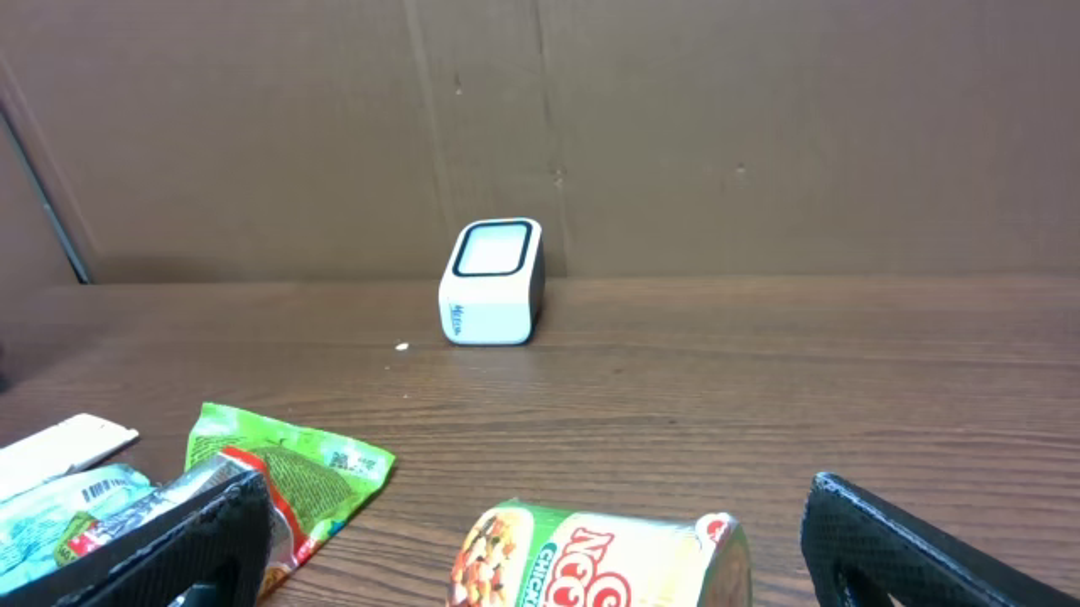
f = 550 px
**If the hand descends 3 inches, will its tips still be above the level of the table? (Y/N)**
Y

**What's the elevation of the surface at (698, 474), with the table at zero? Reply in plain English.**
Its height is 0.0 inches.

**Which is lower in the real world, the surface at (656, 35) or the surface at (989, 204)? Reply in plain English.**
The surface at (989, 204) is lower.

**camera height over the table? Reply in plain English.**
It's 10.2 inches up.

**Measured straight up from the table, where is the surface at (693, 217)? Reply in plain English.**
Its height is 2.6 inches.

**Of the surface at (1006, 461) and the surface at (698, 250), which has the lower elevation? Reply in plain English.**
It's the surface at (1006, 461).

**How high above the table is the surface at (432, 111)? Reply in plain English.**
Its height is 7.9 inches.

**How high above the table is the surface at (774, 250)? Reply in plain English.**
Its height is 1.0 inches.

